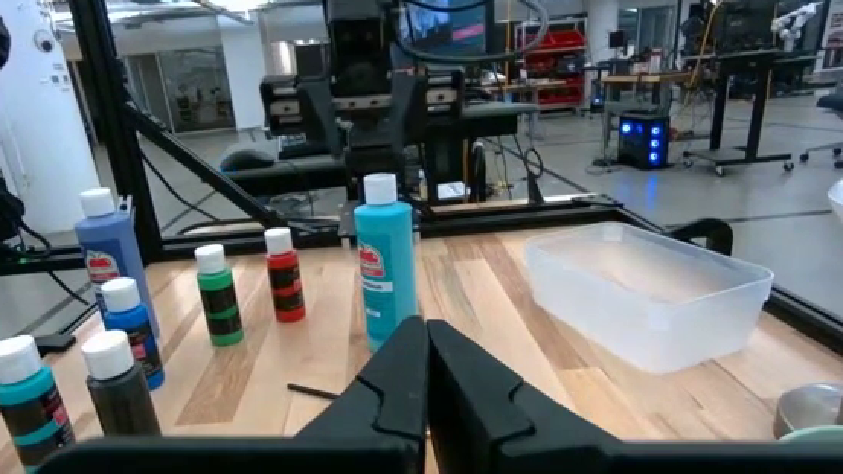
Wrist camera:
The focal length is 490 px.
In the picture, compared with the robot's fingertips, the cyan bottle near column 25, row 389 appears lower.
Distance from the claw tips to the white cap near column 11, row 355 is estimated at 327 millimetres.
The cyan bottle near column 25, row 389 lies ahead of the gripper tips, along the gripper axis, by 174 millimetres.
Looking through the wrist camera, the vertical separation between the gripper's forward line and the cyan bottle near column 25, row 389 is 142 millimetres down.
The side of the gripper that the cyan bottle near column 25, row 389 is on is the left.
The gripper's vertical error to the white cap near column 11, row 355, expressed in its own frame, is 117 millimetres down.
